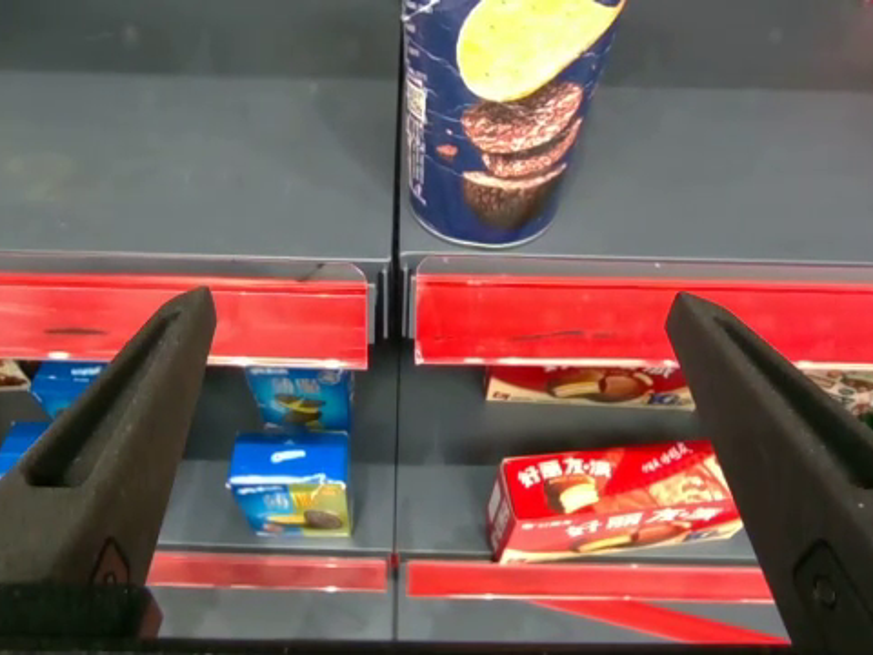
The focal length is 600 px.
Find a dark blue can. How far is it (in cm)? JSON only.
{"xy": [504, 55], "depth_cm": 19.6}
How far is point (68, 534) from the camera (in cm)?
6.9
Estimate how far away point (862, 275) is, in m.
0.252
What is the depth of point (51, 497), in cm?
7.3
